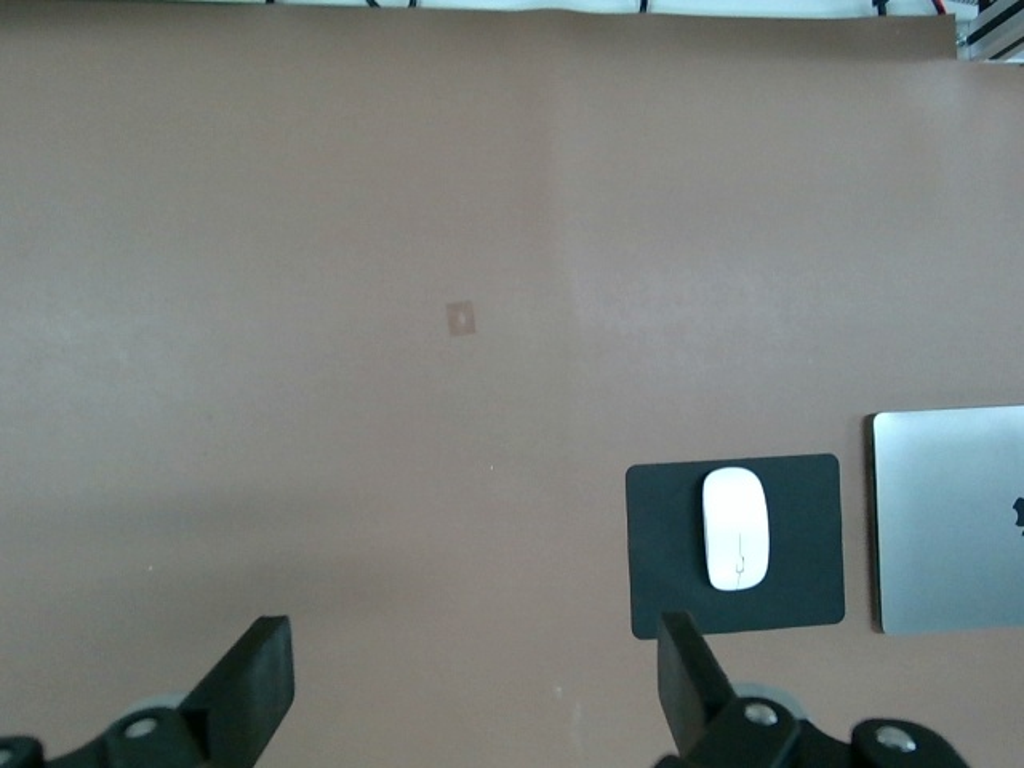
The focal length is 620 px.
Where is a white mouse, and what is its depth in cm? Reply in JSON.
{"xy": [733, 495], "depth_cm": 56.3}
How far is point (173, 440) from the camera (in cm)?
53.7
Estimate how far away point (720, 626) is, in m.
0.577
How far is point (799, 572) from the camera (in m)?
0.583
